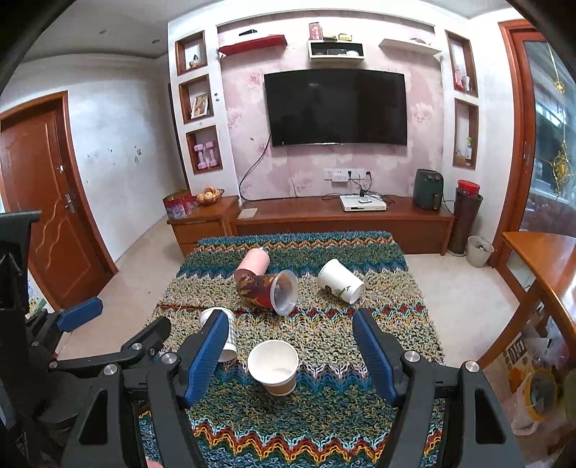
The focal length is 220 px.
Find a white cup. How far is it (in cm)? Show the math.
Position in the image: (340, 281)
Opposite edges: (322, 267), (358, 298)
Size in the image = √((358 - 322)² + (298 - 267)²) = 48 px
Physical size ≈ 9.9 cm
Distance from the camera = focal length × physical size / size in the image = 220 × 9.9 / 48 = 45.4 cm
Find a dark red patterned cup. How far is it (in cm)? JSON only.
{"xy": [268, 288], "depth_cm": 40.9}
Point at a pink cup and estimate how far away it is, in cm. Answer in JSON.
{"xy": [252, 263], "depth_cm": 51.1}
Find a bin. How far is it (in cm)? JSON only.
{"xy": [479, 250], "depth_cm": 128.1}
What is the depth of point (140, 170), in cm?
211.4
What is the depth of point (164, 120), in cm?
230.8
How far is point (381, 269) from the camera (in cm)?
53.3
